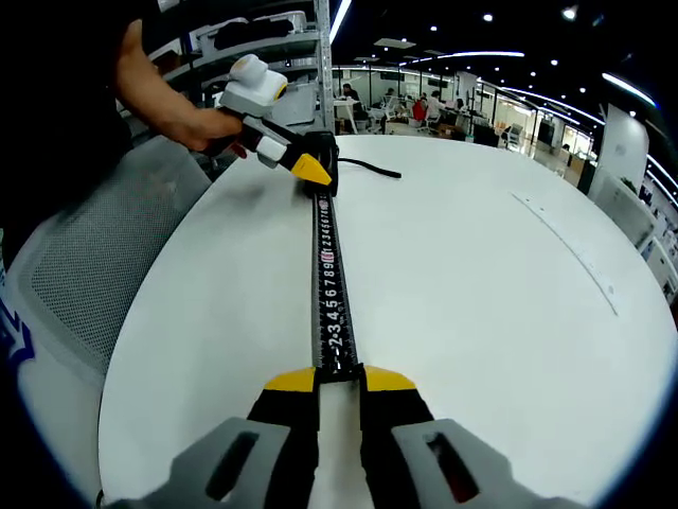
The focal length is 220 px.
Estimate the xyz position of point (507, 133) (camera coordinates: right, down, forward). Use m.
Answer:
(3.710, -2.916, 3.381)

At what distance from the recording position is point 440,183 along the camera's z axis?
1.085 ft

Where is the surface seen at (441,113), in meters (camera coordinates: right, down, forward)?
(2.139, -3.244, 3.764)

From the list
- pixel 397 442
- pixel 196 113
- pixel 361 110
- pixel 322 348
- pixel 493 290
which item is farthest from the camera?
pixel 361 110

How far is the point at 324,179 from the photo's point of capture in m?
0.26

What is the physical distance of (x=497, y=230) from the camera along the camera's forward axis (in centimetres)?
23.3

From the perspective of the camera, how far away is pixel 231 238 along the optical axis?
237 millimetres

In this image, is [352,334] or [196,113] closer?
[352,334]

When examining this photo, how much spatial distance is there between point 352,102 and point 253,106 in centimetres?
407.8

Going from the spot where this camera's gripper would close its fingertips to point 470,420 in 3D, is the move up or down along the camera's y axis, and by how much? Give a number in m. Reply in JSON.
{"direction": "down", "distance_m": 0.034}

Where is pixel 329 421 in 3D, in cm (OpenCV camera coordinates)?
(-0.8, 9.0, 10.4)

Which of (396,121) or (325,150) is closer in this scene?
(325,150)

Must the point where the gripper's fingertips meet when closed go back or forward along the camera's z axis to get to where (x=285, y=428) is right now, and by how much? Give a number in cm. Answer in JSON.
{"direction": "back", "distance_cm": 7.0}

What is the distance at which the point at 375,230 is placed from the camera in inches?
9.19

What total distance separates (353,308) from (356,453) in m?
0.10

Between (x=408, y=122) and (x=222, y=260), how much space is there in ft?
18.58

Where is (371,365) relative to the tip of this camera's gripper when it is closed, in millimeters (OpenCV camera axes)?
(14, 3, 5)

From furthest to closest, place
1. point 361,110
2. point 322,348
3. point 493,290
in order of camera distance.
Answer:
point 361,110 → point 493,290 → point 322,348

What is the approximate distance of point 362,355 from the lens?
0.14 meters

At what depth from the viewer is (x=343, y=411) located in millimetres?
108

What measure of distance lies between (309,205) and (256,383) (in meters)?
0.22

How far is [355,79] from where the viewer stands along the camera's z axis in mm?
4130

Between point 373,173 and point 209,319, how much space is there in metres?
0.33

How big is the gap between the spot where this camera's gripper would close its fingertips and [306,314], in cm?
5.2

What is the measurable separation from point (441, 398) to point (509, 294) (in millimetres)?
119

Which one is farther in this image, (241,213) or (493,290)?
(241,213)

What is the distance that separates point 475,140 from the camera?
3.55 m
